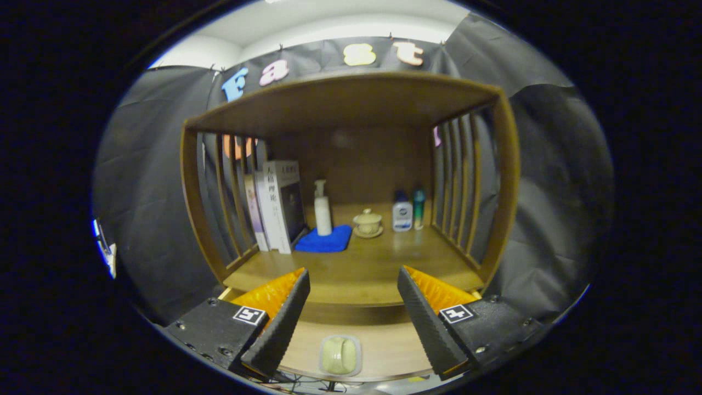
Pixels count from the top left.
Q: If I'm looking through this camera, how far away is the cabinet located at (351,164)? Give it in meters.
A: 0.524
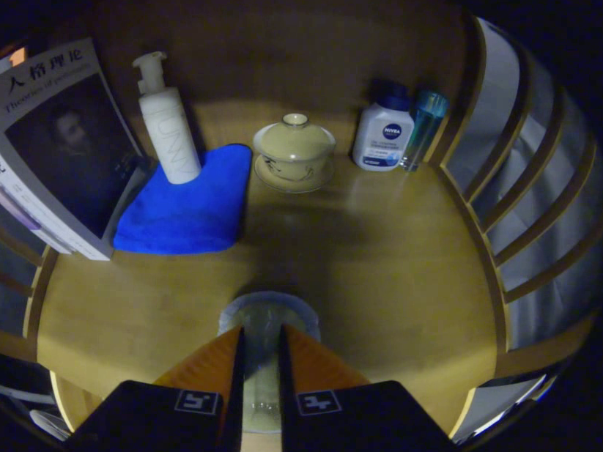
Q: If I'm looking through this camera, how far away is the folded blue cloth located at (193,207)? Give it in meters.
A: 0.213
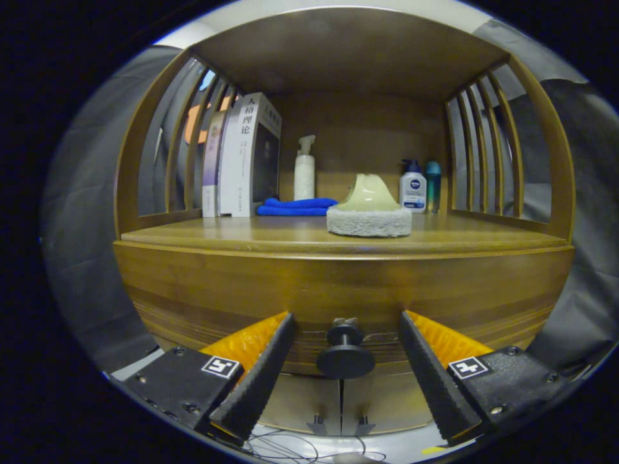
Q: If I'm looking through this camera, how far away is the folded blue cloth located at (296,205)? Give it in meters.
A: 0.344
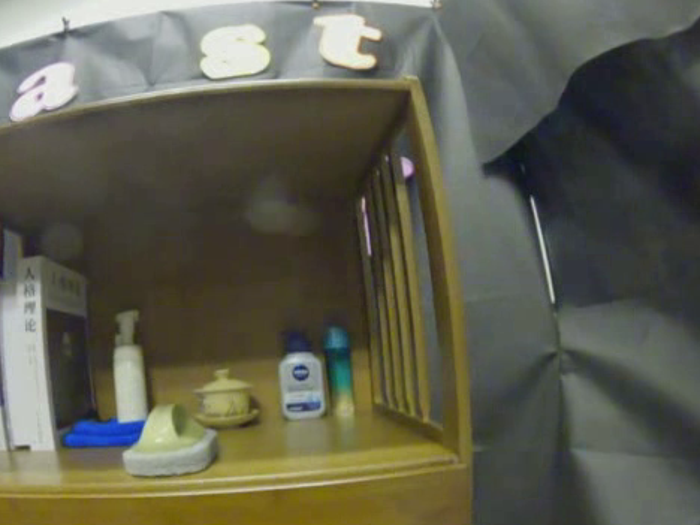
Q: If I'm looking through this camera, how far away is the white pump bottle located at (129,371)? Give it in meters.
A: 0.589
